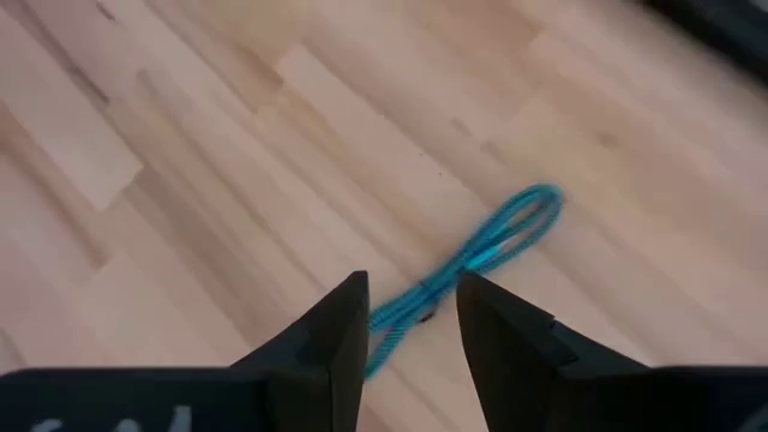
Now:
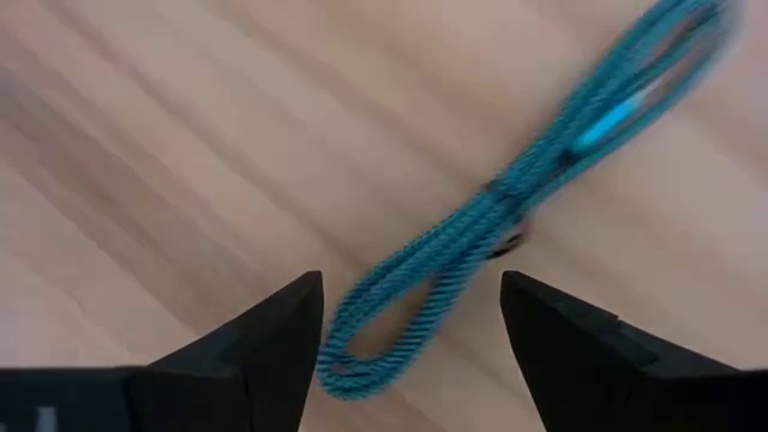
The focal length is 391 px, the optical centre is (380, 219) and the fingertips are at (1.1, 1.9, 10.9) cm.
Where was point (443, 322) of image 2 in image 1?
[390, 357]
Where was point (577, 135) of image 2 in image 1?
[468, 260]
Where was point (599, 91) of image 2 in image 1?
[482, 238]
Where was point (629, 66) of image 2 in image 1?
[501, 225]
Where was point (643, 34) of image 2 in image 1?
[509, 208]
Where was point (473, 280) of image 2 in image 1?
[408, 333]
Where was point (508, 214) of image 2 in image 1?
[428, 299]
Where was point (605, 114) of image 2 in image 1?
[484, 250]
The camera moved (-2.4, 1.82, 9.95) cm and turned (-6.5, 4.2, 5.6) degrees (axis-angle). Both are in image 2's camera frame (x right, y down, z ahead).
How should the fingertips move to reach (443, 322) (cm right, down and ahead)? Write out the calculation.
In image 1: (390, 357)
Lens distortion: small
With the camera's turn undone = (390, 357) rotated by (6.5, -4.2, -5.6) degrees = (372, 309)
Shift in x = 372 - 443 = -71 px
Pixels from centre = 372 - 380 = -8 px
Depth = (focal length · move right - pixels from centre · move ahead) / shift = (391 · (-2.4) - (-8) · 9.95) / (-71) = (-938.4 - (-79.6)) / (-71) = -858.8 / (-71) = 12.1 cm
Right of the camera = (x - centre x) · depth / focal length = (443 - 380) · 12.1 / 391 = 1.9 cm
Down from the camera = (y - centre y) · depth / focal length = (322 - 219) · 12.1 / 391 = 3.2 cm
From the fingertips = (right, down, depth) - fingertips = (1.9, 3.2, 12.1) - (1.1, 1.9, 10.9) = (0.8, 1.3, 1.2) cm
Is that point where the fingertips would close? maybe
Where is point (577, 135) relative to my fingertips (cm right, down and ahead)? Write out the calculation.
In image 1: (468, 260)
Lens distortion: small
With the camera's turn undone = (468, 260) rotated by (6.5, -4.2, -5.6) degrees = (439, 208)
Shift in x = 439 - 577 = -138 px
Pixels from centre = 439 - 380 = 59 px
Depth = (focal length · move right - pixels from centre · move ahead) / shift = (391 · (-2.4) - 59 · 9.95) / (-138) = (-938.4 - 587.05) / (-138) = -1525.45 / (-138) = 11.1 cm
Right of the camera = (x - centre x) · depth / focal length = (577 - 380) · 11.1 / 391 = 5.6 cm
Down from the camera = (y - centre y) · depth / focal length = (135 - 219) · 11.1 / 391 = -2.4 cm
From the fingertips = (right, down, depth) - fingertips = (5.6, -2.4, 11.1) - (1.1, 1.9, 10.9) = (4.5, -4.3, 0.2) cm
Is that point where the fingertips would close? no
